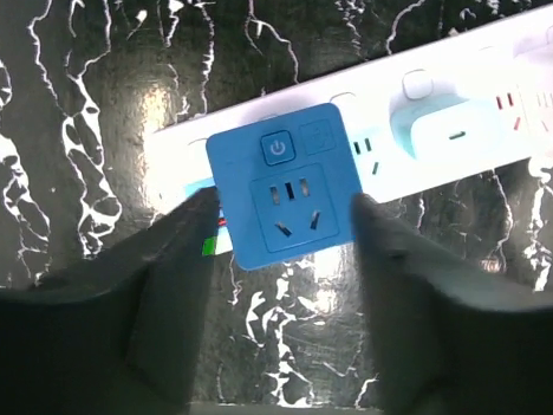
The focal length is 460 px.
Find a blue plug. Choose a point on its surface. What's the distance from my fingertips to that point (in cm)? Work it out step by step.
Where the fingertips would meet: at (285, 205), depth ≈ 14.9 cm
Blue plug: at (285, 176), depth ≈ 20.0 cm
Ahead = object depth - fingertip depth = 20.0 - 14.9 = 5.1 cm
Right of the fingertips ≈ -0.1 cm
Down from the fingertips ≈ -0.6 cm
Straight-line distance = √(ahead² + right² + down²) = √(5.1² + (-0.1)² + (-0.6)²) = 5.1 cm
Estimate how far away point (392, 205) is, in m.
0.296
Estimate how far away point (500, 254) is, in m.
0.302
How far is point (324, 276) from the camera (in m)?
0.302
